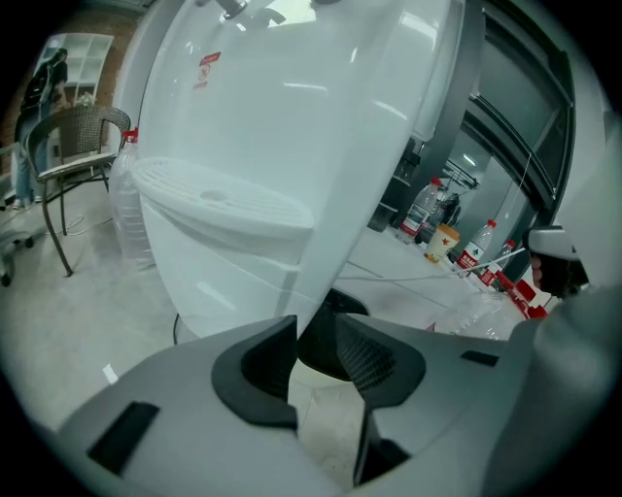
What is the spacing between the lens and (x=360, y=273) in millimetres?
401

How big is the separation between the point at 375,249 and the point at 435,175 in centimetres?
43.2

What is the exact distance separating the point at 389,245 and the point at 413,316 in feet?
0.904

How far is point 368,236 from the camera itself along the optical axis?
0.442 metres

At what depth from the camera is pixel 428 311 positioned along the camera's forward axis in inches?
15.94

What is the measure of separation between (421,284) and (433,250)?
12.9 centimetres

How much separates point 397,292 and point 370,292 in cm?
8.3

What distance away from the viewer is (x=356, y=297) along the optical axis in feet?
1.384

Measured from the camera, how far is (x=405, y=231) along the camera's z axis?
0.440 m

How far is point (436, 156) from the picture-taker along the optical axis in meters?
0.424

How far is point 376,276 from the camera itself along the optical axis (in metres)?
0.394

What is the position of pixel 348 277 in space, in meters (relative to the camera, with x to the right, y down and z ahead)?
(0.103, 0.089, 0.410)

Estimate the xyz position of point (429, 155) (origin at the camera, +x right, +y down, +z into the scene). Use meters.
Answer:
(0.466, -0.363, 0.439)

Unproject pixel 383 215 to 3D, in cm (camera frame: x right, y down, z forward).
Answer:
(22.2, -9.8, 42.8)

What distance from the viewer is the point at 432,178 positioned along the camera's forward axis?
0.464 meters

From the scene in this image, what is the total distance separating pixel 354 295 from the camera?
42.1 centimetres
